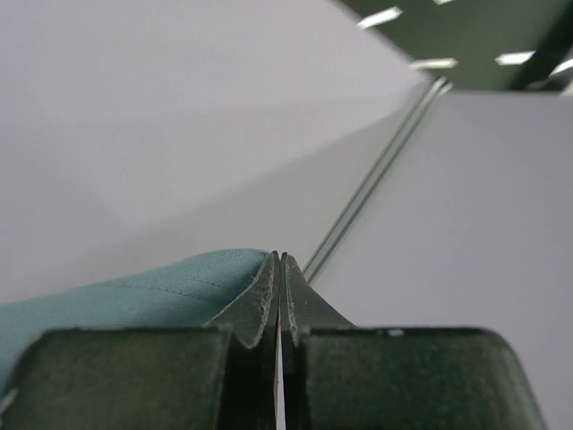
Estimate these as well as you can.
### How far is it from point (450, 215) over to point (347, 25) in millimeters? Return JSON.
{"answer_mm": 361}

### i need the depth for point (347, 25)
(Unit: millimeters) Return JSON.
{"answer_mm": 589}

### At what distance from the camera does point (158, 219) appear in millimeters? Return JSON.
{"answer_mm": 663}

